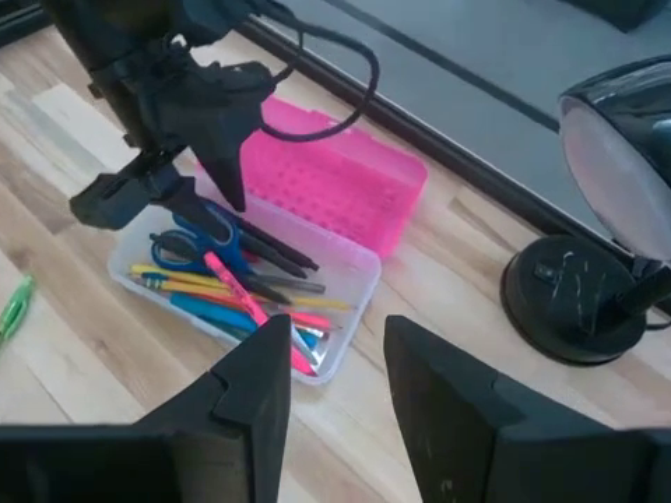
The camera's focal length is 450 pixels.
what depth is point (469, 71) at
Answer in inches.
81.8 in

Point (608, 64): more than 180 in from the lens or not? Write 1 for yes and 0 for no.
0

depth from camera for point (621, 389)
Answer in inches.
16.8 in

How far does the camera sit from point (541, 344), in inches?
16.9 in

